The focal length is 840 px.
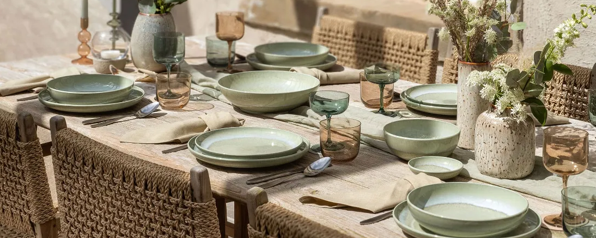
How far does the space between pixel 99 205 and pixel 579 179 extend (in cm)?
99

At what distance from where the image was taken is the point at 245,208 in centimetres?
268

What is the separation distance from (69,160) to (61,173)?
62 millimetres

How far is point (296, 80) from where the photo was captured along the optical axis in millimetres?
2501

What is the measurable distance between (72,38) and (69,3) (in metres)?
0.19

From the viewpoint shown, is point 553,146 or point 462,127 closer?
point 553,146

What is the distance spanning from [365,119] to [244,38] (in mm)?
2317

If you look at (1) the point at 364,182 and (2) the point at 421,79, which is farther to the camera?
(2) the point at 421,79

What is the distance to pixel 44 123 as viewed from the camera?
222cm

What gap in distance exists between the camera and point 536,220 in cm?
150

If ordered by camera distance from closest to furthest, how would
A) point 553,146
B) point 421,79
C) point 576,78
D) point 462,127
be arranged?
point 553,146, point 462,127, point 576,78, point 421,79

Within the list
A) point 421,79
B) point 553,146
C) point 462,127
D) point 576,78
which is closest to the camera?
point 553,146

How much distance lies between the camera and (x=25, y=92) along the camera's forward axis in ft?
8.23

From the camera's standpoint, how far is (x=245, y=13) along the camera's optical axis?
169 inches

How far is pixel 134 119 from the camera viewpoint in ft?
7.33

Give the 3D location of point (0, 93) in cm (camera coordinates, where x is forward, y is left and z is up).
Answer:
(245, 87, 8)

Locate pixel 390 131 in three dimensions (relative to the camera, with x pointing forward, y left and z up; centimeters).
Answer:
(199, -22, -3)

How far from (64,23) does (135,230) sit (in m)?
3.16

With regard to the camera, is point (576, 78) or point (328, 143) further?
point (576, 78)

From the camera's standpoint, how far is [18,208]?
6.47 feet

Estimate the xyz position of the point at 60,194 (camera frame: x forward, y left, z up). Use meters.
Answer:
(1.81, 0.51, -0.16)

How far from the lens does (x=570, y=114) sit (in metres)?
2.42

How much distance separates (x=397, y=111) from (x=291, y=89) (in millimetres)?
356
